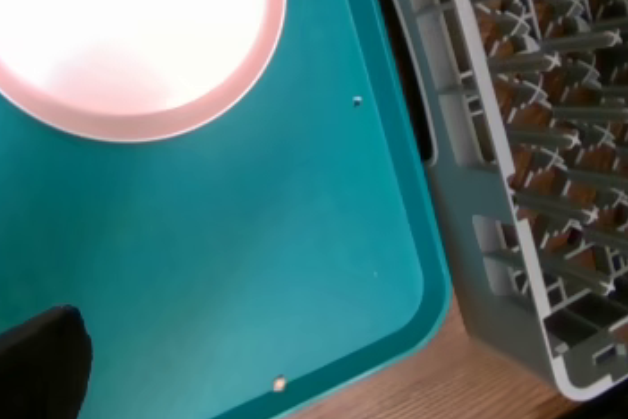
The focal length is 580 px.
Estimate how much forward motion is left before the fingertips draw even with the teal tray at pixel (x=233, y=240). Approx. 9.6 in.
How far to the side of the end effector does the teal tray lie? 3.5 in left.
